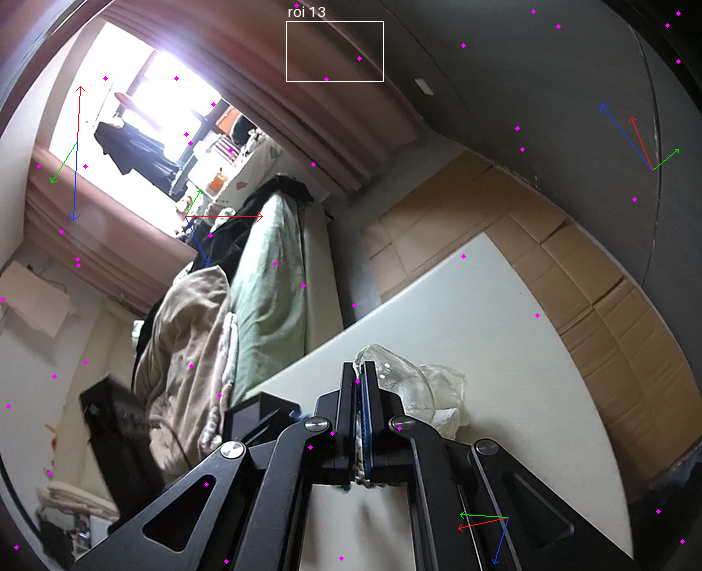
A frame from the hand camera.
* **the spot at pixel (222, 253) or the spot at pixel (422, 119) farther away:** the spot at pixel (422, 119)
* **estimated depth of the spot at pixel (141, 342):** 780 mm
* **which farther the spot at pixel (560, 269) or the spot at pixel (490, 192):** the spot at pixel (490, 192)
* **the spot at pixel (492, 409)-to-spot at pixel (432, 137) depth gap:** 1148 mm
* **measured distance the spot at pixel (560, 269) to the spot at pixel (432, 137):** 1163 mm
